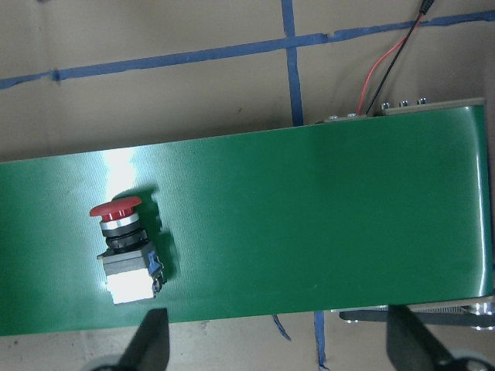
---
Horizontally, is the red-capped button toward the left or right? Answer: left
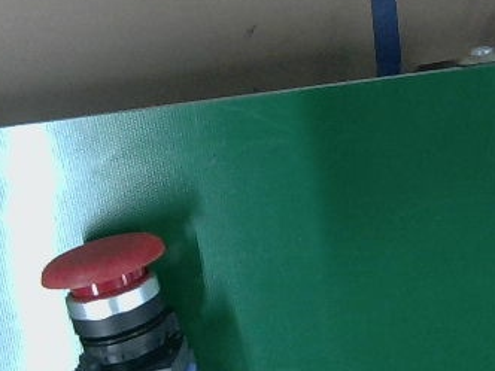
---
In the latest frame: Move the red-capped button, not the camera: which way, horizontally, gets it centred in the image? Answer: right
